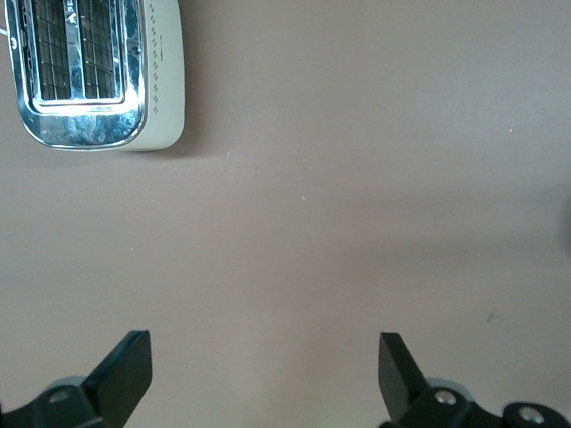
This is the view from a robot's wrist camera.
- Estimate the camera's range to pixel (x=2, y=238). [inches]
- 25.7in
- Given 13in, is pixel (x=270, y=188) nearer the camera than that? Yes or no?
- no
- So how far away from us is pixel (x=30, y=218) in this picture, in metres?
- 0.647m
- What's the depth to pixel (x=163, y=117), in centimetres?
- 50.9cm
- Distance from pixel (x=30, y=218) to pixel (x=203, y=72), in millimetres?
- 376mm
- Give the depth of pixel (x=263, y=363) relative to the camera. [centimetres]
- 67.5cm
